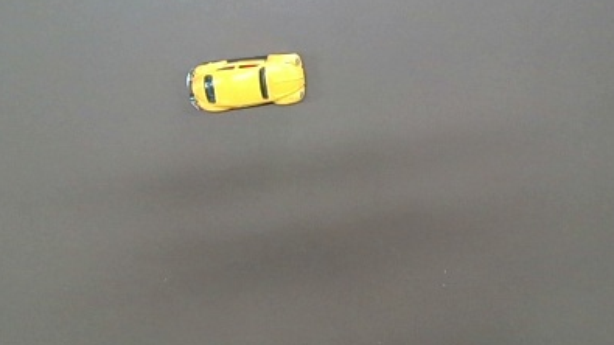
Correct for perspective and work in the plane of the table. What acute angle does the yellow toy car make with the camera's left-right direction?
Approximately 4 deg
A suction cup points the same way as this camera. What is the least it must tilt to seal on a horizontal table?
Approximately 16 deg
